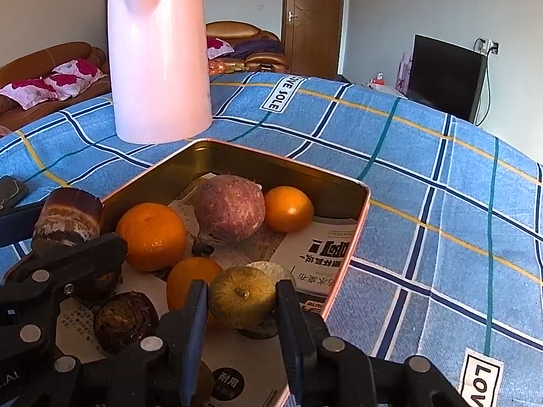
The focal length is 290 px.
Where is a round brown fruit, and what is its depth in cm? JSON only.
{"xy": [241, 294], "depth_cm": 10.6}
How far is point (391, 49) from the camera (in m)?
2.20
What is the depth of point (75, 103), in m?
1.83
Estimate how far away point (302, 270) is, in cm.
18.5
